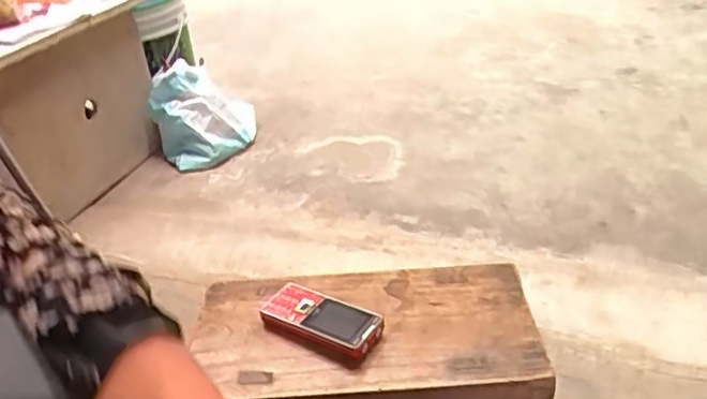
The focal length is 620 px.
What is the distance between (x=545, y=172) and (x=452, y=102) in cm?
56.4

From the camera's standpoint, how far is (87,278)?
0.283 metres

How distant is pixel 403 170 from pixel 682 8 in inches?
56.54

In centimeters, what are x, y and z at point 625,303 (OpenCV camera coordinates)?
(49.9, 19.0, 113.0)

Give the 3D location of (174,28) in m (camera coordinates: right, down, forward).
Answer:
(-0.506, -0.482, 1.736)

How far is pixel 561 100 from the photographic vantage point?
74.89 inches

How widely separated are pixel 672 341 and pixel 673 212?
40.6 cm

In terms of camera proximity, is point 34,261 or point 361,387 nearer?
point 34,261

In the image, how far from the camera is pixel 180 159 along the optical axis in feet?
5.595

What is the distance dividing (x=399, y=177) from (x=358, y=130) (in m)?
0.315

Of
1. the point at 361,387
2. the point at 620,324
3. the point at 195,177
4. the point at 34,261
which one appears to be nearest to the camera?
the point at 34,261

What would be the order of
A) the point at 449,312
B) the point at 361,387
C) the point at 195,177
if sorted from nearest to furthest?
1. the point at 361,387
2. the point at 449,312
3. the point at 195,177

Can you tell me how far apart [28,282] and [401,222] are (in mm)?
1168

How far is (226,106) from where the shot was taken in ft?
5.850

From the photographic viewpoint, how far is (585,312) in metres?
1.087

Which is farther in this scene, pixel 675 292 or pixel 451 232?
pixel 451 232

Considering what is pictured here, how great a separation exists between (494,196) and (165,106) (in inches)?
35.83

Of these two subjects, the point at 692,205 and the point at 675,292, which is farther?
the point at 692,205

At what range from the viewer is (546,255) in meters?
1.276

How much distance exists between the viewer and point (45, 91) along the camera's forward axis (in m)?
1.524

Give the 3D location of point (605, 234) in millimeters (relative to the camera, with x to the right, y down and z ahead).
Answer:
(581, 80, 1417)

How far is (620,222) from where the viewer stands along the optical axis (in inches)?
55.12

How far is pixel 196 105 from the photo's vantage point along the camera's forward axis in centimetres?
168.7
